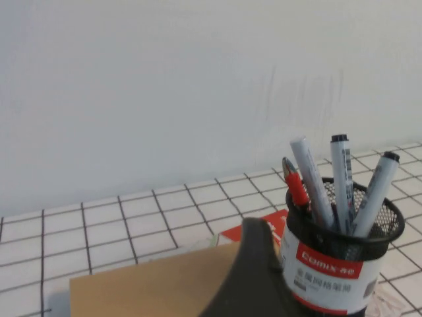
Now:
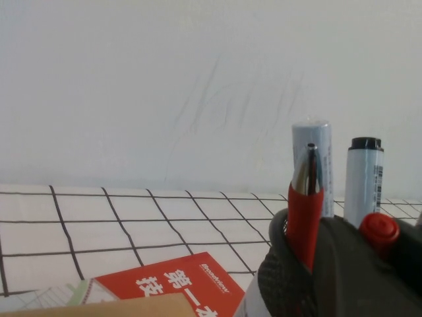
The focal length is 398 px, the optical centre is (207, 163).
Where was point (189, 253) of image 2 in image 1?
[275, 211]
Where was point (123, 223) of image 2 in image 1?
[232, 199]
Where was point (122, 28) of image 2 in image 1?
[203, 79]
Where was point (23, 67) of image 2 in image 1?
[154, 121]
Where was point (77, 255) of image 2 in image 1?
[208, 222]
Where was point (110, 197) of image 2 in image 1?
[221, 184]
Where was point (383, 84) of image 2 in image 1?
out of view
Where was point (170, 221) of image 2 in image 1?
[262, 192]
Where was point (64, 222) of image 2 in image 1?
[197, 205]
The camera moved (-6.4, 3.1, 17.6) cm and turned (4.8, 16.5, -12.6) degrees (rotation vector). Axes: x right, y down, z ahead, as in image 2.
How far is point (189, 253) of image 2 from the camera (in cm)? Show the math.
In image 1: (275, 211)
Lens distortion: small
Without the rotation = (275, 211) rotated by (-4.8, -16.5, 12.6) degrees = (145, 246)
Disparity in x = 145 − 189 = -44 px
Pixels from centre = 145 − 207 = -62 px
Depth = (focal length × move right − pixels from centre × move ahead) ÷ disparity = (398 × (-6.4) − (-62) × 17.6) ÷ (-44) = (-2547.2 − (-1091.2)) ÷ (-44) = -1456 ÷ (-44) = 33.1 cm
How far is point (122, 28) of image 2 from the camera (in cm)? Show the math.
In image 1: (203, 79)
Lens distortion: small
Without the rotation = (203, 79) rotated by (-4.8, -16.5, 12.6) degrees = (102, 99)
Disparity in y = 99 − 28 = 71 px
Pixels from centre = 99 − 163 = -64 px
Depth = (focal length × move down − pixels from centre × move ahead) ÷ disparity = (398 × 3.1 − (-64) × 17.6) ÷ 71 = (1233.8 − (-1126.4)) ÷ 71 = 2360.2 ÷ 71 = 33.2 cm
